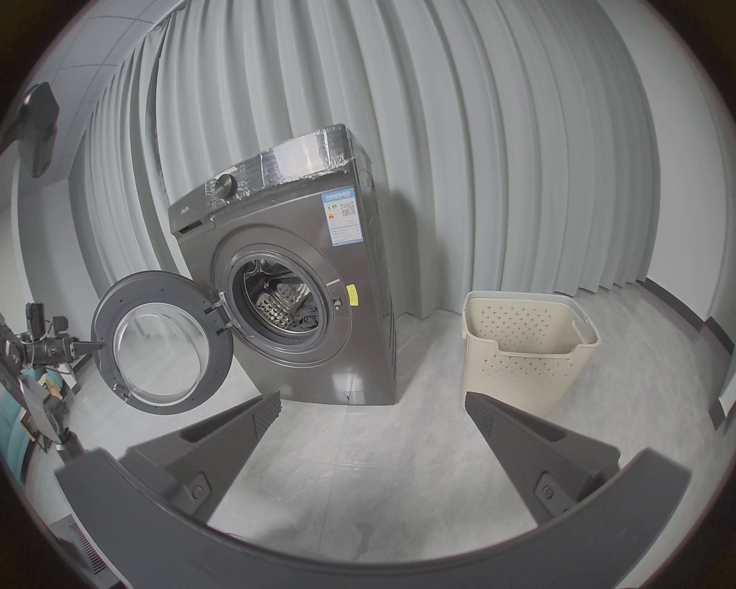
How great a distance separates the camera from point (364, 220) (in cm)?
38.9

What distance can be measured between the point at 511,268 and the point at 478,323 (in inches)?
21.15

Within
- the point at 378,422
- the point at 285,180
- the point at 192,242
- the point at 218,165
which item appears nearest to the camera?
the point at 285,180

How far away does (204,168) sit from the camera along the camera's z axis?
0.839m

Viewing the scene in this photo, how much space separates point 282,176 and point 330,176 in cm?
10.2

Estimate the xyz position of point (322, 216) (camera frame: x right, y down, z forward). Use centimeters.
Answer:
(-9.5, -15.9, 38.8)

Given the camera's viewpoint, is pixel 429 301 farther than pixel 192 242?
Yes

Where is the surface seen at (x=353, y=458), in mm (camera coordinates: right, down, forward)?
(-47, 523, 523)

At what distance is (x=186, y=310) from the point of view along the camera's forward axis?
1.469ft

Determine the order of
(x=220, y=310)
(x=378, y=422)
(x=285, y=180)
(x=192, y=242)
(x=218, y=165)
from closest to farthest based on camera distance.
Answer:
(x=285, y=180), (x=192, y=242), (x=220, y=310), (x=378, y=422), (x=218, y=165)

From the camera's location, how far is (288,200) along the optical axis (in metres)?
0.377

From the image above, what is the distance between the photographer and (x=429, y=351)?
2.940ft

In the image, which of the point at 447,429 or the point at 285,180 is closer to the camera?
the point at 285,180

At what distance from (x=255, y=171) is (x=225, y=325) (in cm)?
46.0

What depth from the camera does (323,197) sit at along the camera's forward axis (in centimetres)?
37.0

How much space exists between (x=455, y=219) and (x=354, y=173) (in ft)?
2.332

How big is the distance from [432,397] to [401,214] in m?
0.804

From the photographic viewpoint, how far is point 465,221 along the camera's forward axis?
870 millimetres

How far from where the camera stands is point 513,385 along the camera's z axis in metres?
0.451

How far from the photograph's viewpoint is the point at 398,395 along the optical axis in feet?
2.352

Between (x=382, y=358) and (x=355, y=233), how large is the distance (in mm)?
350

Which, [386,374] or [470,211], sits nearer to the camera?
[386,374]

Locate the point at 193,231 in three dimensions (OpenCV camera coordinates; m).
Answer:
(-0.493, -0.177, 0.435)
